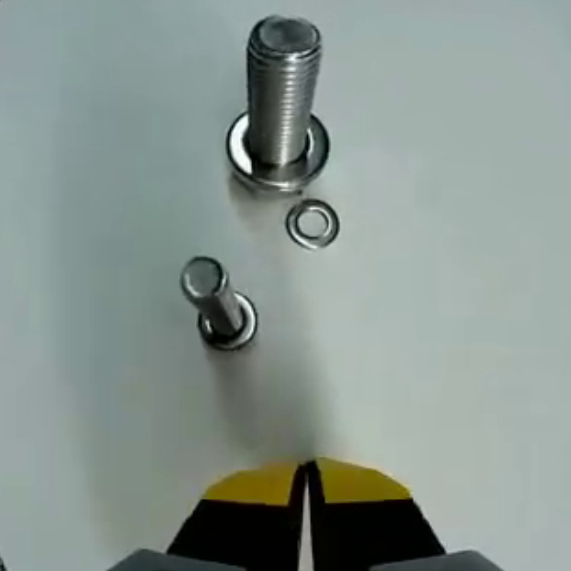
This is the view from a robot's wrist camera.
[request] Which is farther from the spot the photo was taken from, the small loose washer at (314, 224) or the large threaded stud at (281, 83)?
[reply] The small loose washer.
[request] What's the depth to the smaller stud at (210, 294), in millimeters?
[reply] 73 mm.
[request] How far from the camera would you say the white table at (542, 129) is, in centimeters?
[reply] 17 cm.
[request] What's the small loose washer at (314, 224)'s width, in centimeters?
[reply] 2 cm.
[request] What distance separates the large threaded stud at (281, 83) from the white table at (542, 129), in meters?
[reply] 0.17 m.
